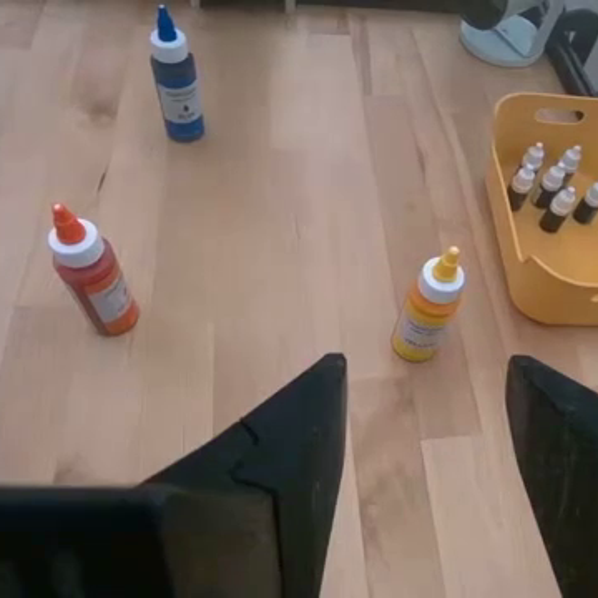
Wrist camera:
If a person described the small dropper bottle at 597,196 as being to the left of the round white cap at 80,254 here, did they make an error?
Yes.
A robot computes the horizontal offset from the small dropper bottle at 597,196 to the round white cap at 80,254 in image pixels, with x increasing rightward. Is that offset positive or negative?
Negative.
